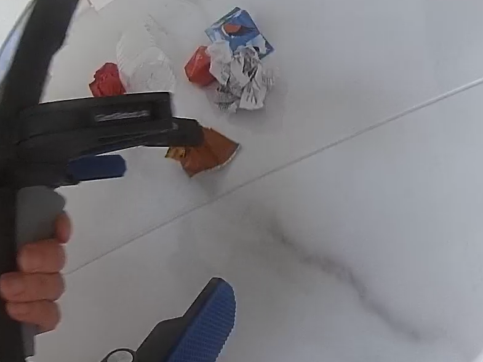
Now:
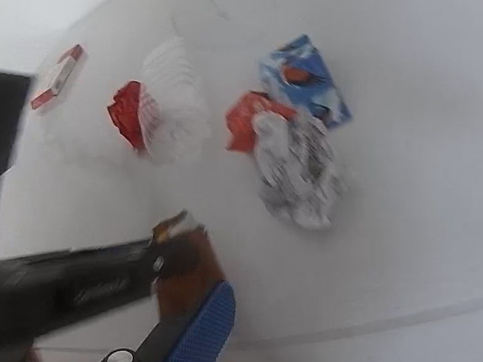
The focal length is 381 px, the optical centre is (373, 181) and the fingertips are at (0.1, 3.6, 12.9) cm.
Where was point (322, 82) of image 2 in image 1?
[251, 31]
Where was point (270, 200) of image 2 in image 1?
[222, 102]
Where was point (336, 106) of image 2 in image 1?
[263, 45]
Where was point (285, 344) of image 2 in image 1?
[241, 186]
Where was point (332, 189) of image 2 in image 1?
[263, 84]
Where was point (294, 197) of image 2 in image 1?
[238, 89]
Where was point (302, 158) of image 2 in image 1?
[241, 62]
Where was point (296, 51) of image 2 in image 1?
[231, 15]
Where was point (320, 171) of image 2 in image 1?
[254, 71]
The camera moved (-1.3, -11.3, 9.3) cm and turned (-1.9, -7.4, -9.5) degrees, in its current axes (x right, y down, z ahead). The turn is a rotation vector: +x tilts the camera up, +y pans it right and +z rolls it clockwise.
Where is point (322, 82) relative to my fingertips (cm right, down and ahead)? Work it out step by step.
Match in image 1: (251, 31)
Lens distortion: too large to triangulate
Depth by eye: about 28.4 cm
Right of the camera: about -3.9 cm
Down from the camera: about -7.6 cm
From the fingertips = (right, down, depth) - fingertips = (-3.9, -7.6, 28.4) - (0.1, 3.6, 12.9) = (-4.0, -11.2, 15.5) cm
Is that point where the fingertips would close? no
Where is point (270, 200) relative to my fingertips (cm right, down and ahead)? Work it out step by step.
Match in image 1: (222, 102)
Lens distortion: too large to triangulate
Depth by eye: about 24.0 cm
Right of the camera: about -6.7 cm
Down from the camera: about 1.2 cm
From the fingertips = (right, down, depth) - fingertips = (-6.7, 1.2, 24.0) - (0.1, 3.6, 12.9) = (-6.8, -2.4, 11.1) cm
Is that point where the fingertips would close? no
